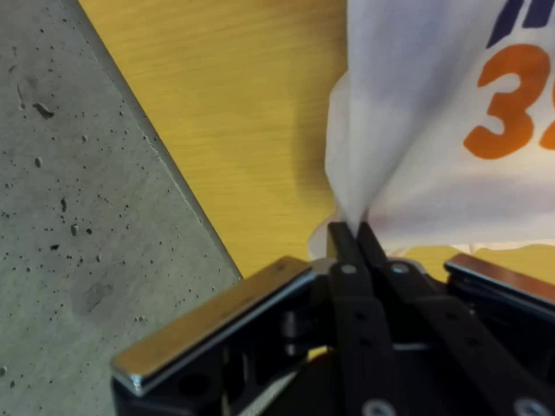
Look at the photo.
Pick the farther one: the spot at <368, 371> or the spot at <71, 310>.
The spot at <71, 310> is deeper.
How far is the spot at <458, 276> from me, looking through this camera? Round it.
The spot at <458, 276> sits about 12 cm away.
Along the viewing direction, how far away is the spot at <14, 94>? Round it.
21 cm, roughly.
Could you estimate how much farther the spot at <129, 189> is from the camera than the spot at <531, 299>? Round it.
The gap is 17 cm.
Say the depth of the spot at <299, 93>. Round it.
24 cm.
